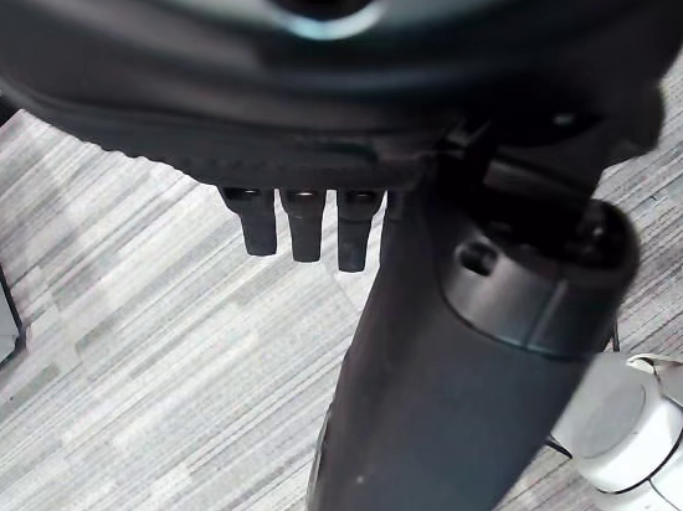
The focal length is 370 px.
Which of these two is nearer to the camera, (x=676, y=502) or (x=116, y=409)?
(x=676, y=502)

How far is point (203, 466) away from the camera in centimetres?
64.6

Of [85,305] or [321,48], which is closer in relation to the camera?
[321,48]

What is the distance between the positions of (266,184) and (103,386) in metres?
0.829

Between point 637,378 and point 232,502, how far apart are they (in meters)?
0.632

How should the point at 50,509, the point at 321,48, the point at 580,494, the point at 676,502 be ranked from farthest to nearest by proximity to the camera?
the point at 50,509
the point at 580,494
the point at 676,502
the point at 321,48

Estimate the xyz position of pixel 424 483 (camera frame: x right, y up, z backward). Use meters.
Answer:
(0.016, -0.043, -0.069)

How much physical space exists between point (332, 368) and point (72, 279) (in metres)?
0.605

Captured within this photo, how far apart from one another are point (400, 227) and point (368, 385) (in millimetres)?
32

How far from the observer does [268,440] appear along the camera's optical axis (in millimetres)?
623

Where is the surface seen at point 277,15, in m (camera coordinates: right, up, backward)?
(-0.007, 0.027, -0.043)

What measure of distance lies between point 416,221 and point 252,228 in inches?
3.70

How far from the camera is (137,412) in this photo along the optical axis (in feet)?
2.304

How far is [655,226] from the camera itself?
1.835ft

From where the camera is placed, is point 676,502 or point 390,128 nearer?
point 390,128

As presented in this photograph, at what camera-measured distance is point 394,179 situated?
0.239 feet

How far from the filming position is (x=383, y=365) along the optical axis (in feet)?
0.222

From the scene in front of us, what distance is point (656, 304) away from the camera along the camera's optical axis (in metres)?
0.537

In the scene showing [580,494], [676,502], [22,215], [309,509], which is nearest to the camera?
[309,509]

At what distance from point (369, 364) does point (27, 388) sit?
3.250 feet

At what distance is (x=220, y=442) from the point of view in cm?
64.6

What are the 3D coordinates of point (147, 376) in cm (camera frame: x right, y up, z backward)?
(-36.7, -23.0, -71.3)

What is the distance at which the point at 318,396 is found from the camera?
614 millimetres
